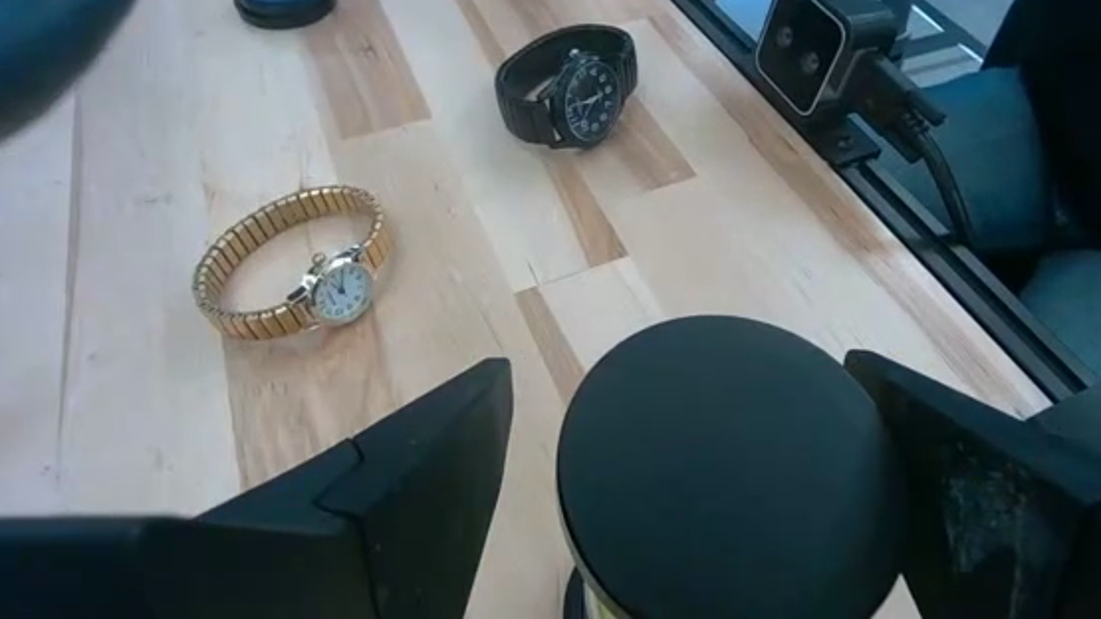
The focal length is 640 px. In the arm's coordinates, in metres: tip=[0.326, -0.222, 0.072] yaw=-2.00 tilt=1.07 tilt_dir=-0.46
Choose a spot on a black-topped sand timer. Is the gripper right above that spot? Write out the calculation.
Black-topped sand timer: pixel (719, 461)
Where the gripper would land: (684, 379)
Error right in the image ≈ 0.000 m
Error up in the image ≈ -0.024 m
Image right, in the arm's axes = (cos(yaw), sin(yaw)) = (cos(-2.00), sin(-2.00)) = (-0.416, -0.909)
Image up, in the arm's axes = (-sin(yaw), cos(yaw)) = (0.909, -0.416)
Move = error right · image right + error up · image up = 0.000 · (-0.416, -0.909) + (-0.024) · (0.909, -0.416) = (-0.022, 0.010) m
Goal = tip + move = (0.326, -0.222) + (-0.022, 0.010) = (0.304, -0.212) m
Length of the move = √((-0.022)² + 0.010²) = 0.024 m
Lined up (within 0.02 m)? 0.024 ≥ 0.02, so no
